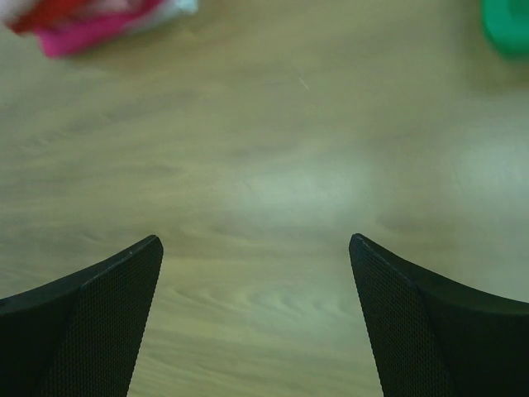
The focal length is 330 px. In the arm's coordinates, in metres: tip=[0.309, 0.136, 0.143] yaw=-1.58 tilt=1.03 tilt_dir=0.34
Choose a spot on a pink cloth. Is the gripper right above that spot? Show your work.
Pink cloth: pixel (72, 37)
Where the gripper would land: (338, 233)
Gap right in the picture ≈ -0.312 m
Gap up in the picture ≈ 0.237 m
Picture right, in the arm's axes = (cos(yaw), sin(yaw)) = (cos(-1.58), sin(-1.58)) = (-0.009, -1.000)
Picture up, in the arm's axes = (-sin(yaw), cos(yaw)) = (1.000, -0.009)
Move = gap right × picture right + gap up × picture up = -0.312 × (-0.009, -1.000) + 0.237 × (1.000, -0.009) = (0.240, 0.310) m
New position = tip + move = (0.309, 0.136) + (0.240, 0.310) = (0.549, 0.446) m
Distance to move = √(0.240² + 0.310²) = 0.392 m
Lined up (within 0.02 m)? 0.392 ≥ 0.02, so no
